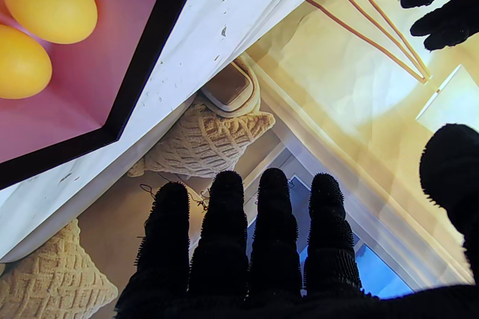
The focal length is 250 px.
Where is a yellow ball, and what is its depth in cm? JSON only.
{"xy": [16, 62], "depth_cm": 12.6}
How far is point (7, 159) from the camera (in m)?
0.136
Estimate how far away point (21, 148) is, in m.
0.143
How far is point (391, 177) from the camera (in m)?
0.588
